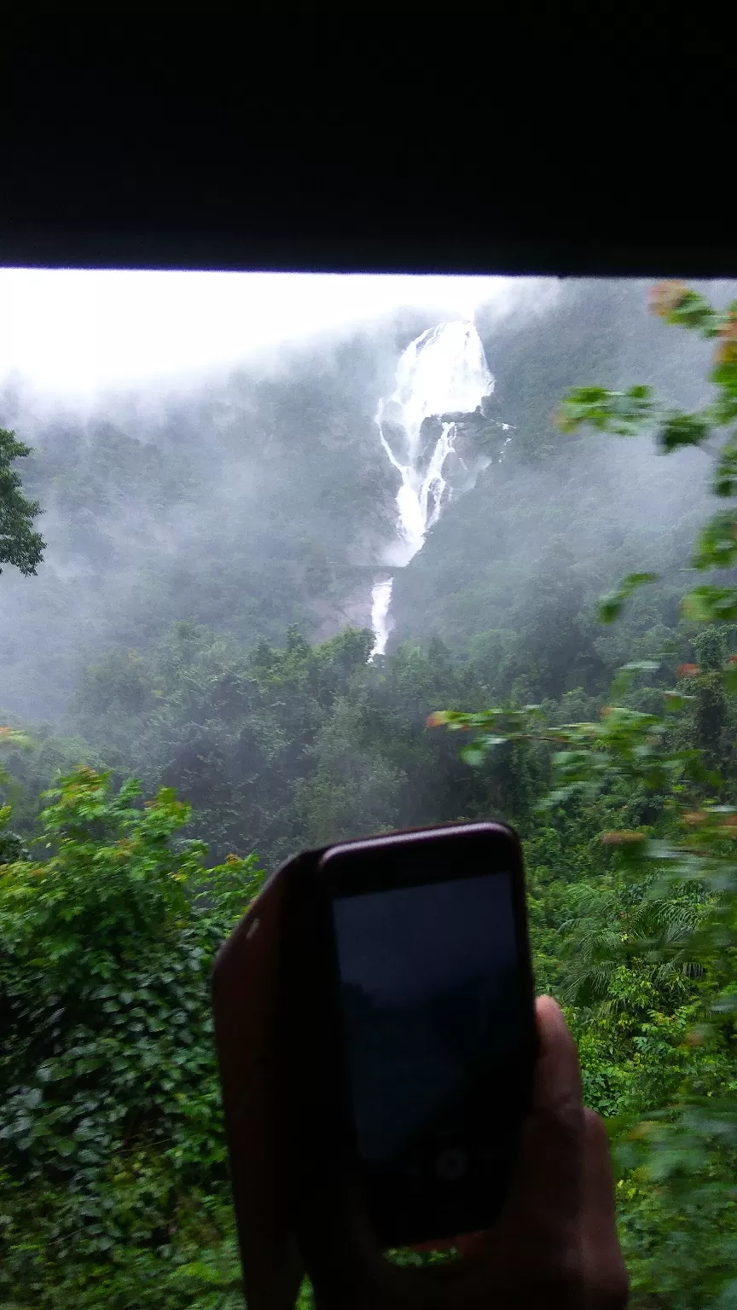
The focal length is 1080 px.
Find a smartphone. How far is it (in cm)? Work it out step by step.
Location: (429, 1023)
Edges: (425, 831), (433, 1239)
Size in the image = √((433 - 425)² + (1239 - 831)²) = 408 px
True size ≈ 14.0 cm
Distance from the camera = focal length × true size / size in the image = 1080 × 14.0 / 408 = 37.1 cm
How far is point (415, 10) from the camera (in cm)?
54.8
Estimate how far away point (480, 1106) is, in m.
0.37
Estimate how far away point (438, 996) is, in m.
0.38
